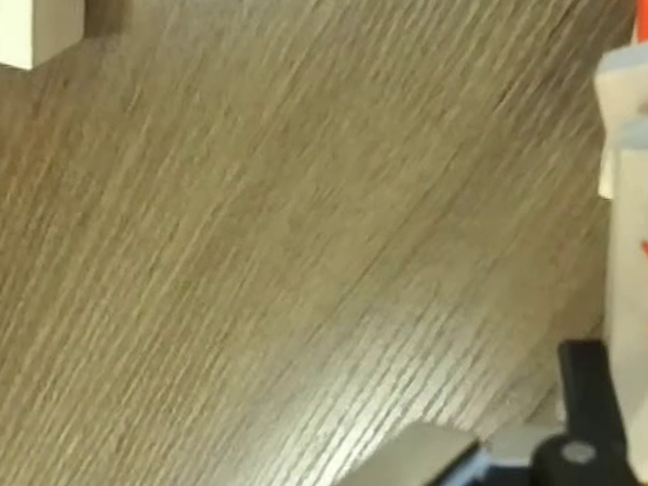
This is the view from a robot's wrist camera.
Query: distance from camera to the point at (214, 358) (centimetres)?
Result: 33.4cm, roughly.
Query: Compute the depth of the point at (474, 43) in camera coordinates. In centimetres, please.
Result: The point at (474, 43) sits about 26.2cm away.
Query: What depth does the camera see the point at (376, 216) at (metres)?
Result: I'd estimate 0.292m.
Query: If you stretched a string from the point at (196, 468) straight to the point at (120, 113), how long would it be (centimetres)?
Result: It comes to 12.7cm.
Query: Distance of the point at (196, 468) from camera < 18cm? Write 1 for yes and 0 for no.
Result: 0
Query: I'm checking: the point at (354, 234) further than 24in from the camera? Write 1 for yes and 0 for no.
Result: 0
